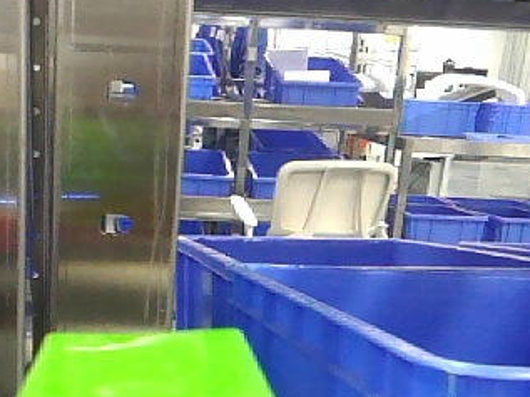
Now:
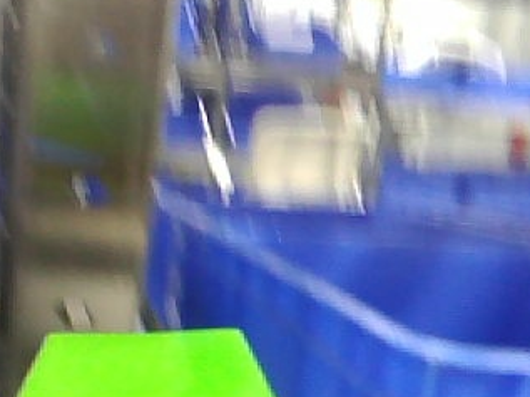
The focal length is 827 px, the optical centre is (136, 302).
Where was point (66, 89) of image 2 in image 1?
[91, 134]
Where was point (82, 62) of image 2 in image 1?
[106, 109]
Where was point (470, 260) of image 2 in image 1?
[499, 286]
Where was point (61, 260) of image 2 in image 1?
[92, 293]
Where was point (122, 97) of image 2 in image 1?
[144, 139]
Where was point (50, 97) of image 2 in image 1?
[77, 142]
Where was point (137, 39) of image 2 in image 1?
[156, 85]
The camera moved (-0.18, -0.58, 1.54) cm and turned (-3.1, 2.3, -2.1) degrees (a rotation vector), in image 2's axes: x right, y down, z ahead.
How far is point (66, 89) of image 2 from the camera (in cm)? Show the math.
In image 1: (91, 134)
Lens distortion: small
Without the rotation = (91, 134) rotated by (3.1, -2.3, 2.1) degrees = (64, 84)
Parallax in y = 84 - 89 = -5 px, too small to triangulate
Depth by eye ~ 26.9 cm
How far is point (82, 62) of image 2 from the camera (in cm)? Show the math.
In image 1: (106, 109)
Lens distortion: small
Without the rotation = (106, 109) rotated by (3.1, -2.3, 2.1) degrees = (80, 59)
Parallax in y = 59 - 62 = -3 px, too small to triangulate
Depth by eye ~ 26.6 cm
